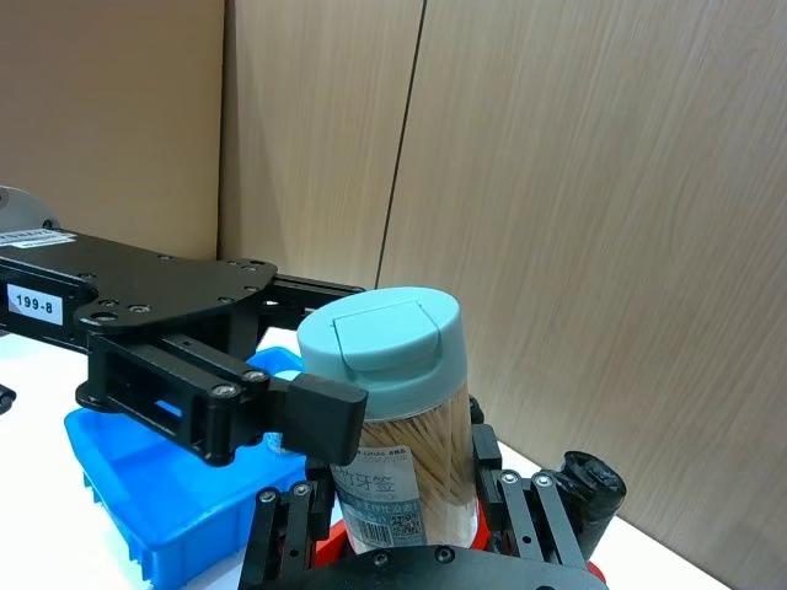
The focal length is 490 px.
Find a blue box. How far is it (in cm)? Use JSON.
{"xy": [170, 486], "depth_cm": 46.5}
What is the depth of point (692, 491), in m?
0.481
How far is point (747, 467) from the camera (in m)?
0.446
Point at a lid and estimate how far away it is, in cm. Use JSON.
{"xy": [391, 343], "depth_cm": 11.7}
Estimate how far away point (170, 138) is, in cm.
80.1
